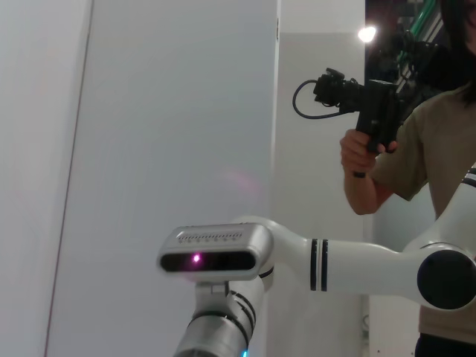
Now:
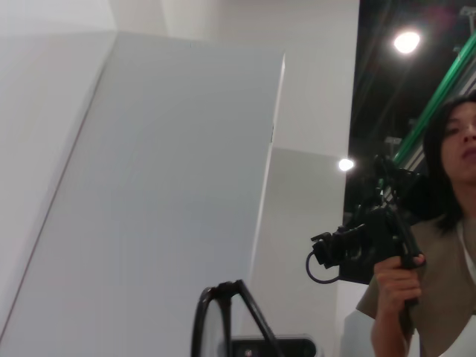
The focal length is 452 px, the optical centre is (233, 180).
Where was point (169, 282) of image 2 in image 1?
[196, 192]
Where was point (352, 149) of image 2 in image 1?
[371, 18]
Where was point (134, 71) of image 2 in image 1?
out of view
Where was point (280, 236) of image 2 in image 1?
[302, 125]
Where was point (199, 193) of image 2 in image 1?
[212, 104]
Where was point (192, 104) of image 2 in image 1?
[191, 9]
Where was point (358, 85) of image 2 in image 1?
out of view
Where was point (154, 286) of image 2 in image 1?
[183, 198]
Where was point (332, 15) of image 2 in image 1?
out of view
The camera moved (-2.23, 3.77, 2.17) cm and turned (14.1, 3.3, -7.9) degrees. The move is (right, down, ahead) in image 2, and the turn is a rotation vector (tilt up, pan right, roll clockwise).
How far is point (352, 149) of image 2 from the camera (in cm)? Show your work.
In image 1: (371, 18)
Lens distortion: small
With the camera's turn undone = (371, 18) rotated by (-14.1, -3.3, 7.9) degrees = (349, 154)
Parallax in y = 154 - 149 = 5 px, too small to triangulate
Depth ≈ 488.7 cm
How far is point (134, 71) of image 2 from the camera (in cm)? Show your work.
In image 1: out of view, so can't triangulate
Depth ≈ 102.8 cm
